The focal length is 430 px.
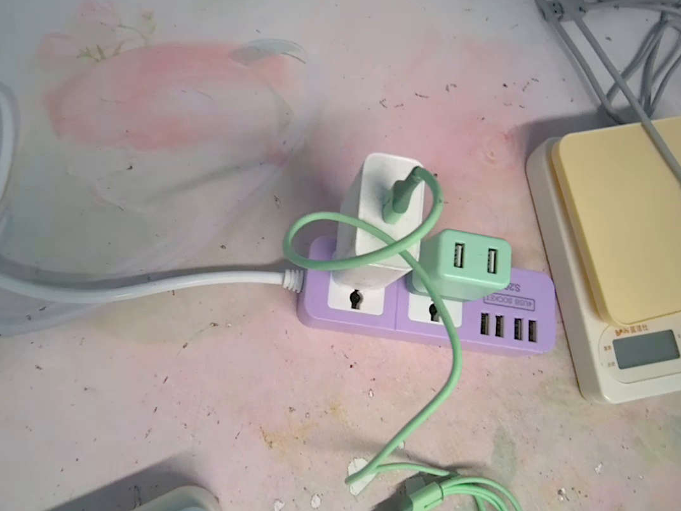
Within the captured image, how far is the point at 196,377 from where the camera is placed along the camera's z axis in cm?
25.1

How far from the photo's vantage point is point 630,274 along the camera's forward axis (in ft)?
0.958

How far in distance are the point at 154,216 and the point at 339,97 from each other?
15.2 cm

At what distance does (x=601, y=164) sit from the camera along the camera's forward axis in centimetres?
30.6

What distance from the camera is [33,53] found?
277 millimetres

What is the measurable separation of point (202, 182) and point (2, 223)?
123 millimetres

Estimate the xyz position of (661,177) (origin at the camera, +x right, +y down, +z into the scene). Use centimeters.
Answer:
(21.7, -4.8, 31.4)

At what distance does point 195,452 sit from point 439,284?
16.8 centimetres

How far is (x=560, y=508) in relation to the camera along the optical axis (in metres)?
0.282

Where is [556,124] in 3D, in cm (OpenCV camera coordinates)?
(16.3, -9.2, 34.9)

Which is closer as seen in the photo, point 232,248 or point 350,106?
point 232,248

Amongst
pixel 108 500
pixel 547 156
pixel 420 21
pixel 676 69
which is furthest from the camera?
pixel 676 69

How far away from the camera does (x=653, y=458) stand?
0.303 metres

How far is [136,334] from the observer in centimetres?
25.0

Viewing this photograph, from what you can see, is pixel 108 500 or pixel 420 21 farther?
pixel 420 21

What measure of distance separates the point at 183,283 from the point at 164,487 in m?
0.113

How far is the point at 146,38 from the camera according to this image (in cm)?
29.6

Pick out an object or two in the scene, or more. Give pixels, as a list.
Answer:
- grey cable (654,135)
